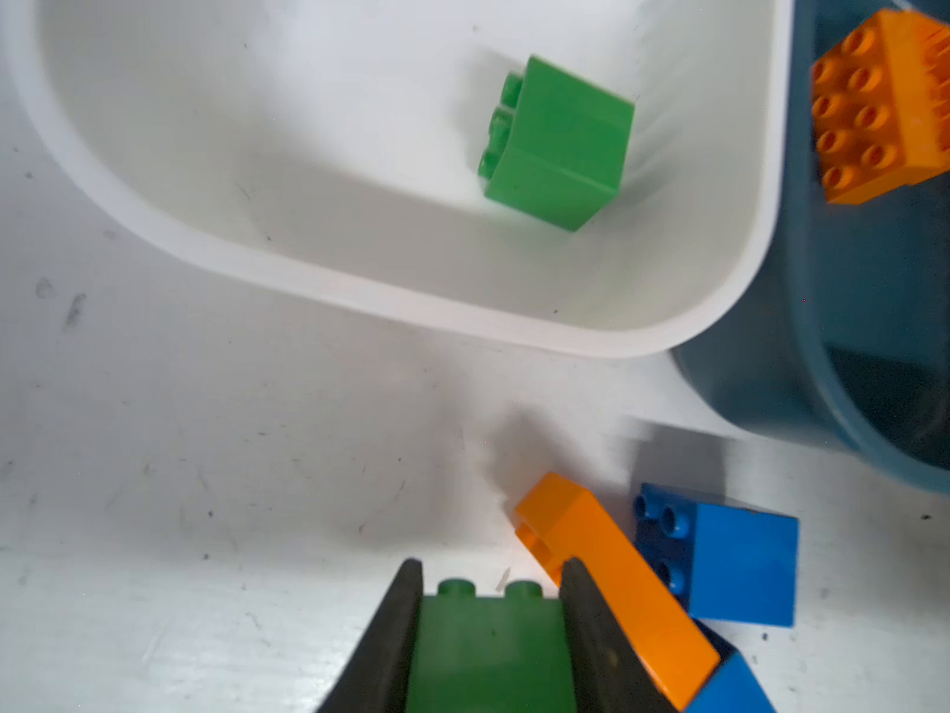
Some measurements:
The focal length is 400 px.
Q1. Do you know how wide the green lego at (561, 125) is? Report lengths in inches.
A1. 2 in

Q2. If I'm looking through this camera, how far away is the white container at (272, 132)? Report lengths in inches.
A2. 5 in

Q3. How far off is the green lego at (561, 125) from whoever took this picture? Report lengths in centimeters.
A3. 13 cm

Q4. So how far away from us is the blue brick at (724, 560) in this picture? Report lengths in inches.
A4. 5 in

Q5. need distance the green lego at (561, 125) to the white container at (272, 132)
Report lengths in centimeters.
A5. 10 cm

